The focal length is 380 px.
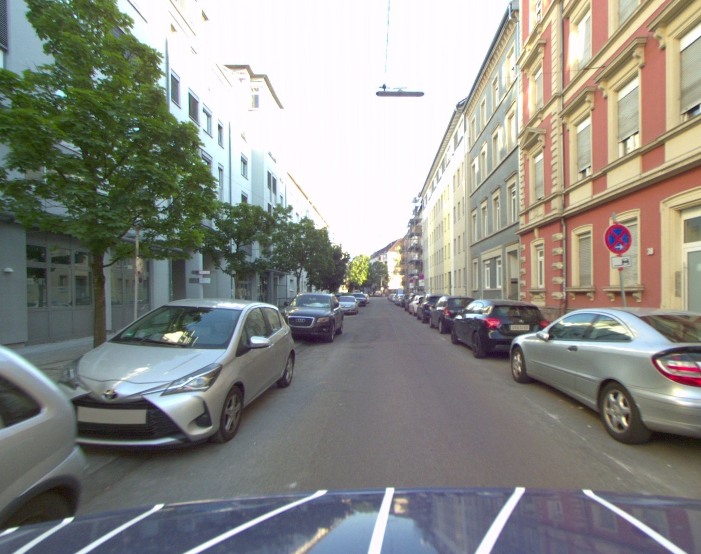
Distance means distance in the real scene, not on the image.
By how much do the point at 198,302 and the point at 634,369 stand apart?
893 inches

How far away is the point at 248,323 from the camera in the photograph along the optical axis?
5.37 m

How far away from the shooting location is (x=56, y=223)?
364 inches

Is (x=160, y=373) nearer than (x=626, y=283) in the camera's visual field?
Yes

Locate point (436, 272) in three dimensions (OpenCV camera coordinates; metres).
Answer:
(10.33, -0.55, 44.43)

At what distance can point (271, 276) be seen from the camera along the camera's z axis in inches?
1353

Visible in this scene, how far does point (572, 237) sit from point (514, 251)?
5.65m

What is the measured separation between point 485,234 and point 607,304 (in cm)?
1406

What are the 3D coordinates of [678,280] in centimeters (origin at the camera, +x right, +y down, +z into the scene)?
(757, 6, 807)

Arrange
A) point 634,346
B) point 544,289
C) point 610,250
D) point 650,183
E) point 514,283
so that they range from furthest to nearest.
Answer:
point 514,283, point 544,289, point 650,183, point 610,250, point 634,346

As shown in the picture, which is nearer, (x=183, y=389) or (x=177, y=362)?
(x=183, y=389)

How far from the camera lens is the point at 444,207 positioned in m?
38.5

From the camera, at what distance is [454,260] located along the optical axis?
1298 inches

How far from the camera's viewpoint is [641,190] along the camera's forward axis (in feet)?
29.9

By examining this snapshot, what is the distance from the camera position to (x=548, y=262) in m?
14.2

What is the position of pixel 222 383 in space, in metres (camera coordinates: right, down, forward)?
(-1.34, 1.15, 4.28)

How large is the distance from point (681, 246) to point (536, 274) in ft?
24.8

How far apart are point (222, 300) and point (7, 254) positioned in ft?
52.2

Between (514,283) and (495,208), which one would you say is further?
(495,208)

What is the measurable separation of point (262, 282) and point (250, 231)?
690 inches

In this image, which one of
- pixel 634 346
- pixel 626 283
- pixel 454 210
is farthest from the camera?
pixel 454 210

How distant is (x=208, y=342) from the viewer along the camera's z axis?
231 inches

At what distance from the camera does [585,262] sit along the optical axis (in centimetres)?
1214
